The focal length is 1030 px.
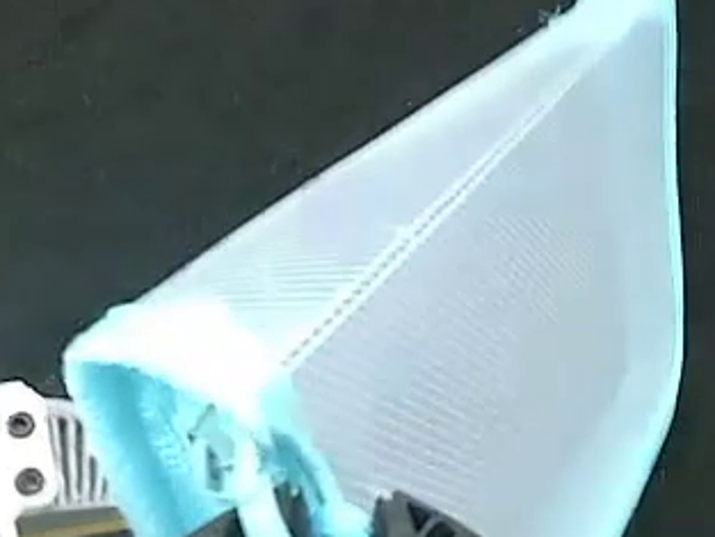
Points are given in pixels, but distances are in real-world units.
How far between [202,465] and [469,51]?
0.740 ft

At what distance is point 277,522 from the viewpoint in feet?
0.384

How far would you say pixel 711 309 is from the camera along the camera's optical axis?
318 millimetres

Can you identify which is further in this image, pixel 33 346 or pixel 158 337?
pixel 33 346

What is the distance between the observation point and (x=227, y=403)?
120 mm

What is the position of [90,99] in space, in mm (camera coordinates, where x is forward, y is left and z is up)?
(321, 80, 51)

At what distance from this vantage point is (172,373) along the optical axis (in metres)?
0.122

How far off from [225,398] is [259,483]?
0.42 inches

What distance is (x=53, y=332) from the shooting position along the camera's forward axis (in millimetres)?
310

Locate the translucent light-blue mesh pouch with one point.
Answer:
[480, 318]

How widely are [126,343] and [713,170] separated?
248 millimetres

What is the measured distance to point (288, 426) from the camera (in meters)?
0.122

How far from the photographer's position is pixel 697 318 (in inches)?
12.51

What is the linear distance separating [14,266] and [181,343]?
0.674ft

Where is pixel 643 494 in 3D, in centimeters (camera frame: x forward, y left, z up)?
(30.9, -8.7, -6.9)

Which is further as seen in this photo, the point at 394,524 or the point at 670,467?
the point at 670,467

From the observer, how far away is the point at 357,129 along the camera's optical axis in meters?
0.324
